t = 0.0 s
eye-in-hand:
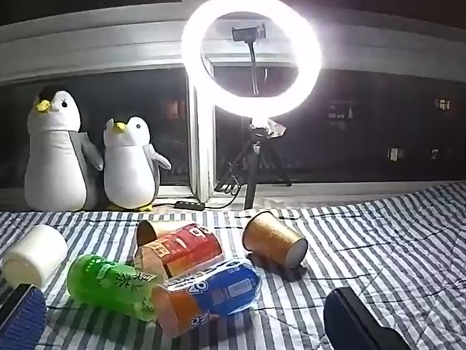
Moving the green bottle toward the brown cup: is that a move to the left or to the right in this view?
right
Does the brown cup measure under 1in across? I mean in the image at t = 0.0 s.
No
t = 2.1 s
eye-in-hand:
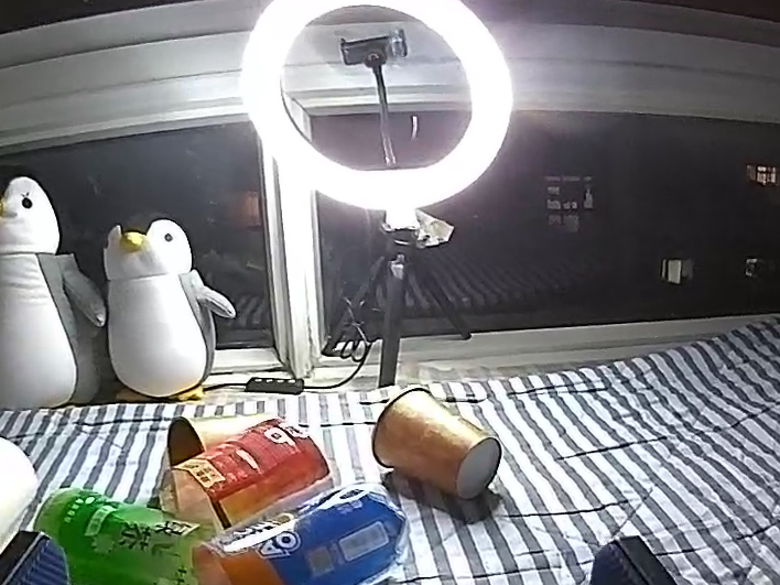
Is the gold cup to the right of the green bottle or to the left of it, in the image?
right
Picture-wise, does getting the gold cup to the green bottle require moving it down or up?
down
